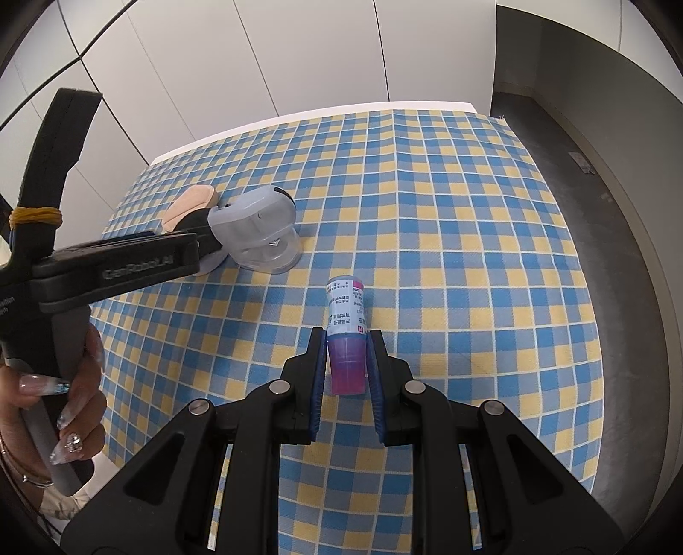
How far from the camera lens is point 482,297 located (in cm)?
14.6

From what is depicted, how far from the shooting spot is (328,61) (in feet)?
2.444

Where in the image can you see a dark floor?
(632, 256)

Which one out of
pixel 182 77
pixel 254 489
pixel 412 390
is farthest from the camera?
pixel 182 77

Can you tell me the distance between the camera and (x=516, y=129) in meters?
0.911

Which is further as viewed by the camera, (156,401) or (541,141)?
(541,141)

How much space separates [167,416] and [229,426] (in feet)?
0.457

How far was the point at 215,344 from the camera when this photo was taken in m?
0.165

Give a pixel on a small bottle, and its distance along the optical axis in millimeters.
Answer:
(345, 308), 123 millimeters

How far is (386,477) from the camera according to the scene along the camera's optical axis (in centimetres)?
10.7

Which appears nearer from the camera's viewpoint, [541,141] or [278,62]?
[278,62]

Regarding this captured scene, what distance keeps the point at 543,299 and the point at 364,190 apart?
6.24 inches

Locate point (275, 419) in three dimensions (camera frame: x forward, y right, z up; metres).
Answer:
(0.064, -0.018, -0.040)

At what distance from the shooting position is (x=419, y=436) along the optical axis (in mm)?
58

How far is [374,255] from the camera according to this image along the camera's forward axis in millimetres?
175

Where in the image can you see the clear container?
(261, 239)

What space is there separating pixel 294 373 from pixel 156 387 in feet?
0.515

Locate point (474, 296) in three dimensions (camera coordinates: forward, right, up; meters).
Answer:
(0.147, 0.081, -0.014)

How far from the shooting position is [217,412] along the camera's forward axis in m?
0.065
